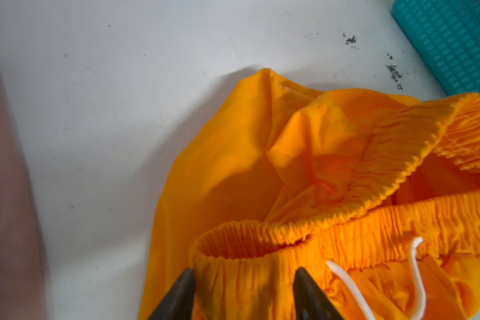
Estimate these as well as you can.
**To extend this photo's scene beyond the white drawstring near (420, 298), continuing away from the gripper, should I add canvas on the right or left edge? Answer in JSON.**
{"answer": "right"}

**If this photo were printed and then turned round through a half circle, which side would the white drawstring near (420, 298) be on, left or right? Answer in JSON.**
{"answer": "left"}

**Would panning the wrist camera slightly left bring the pink cloth near (15, 291) nearer the image centre? Answer in JSON.**
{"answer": "yes"}

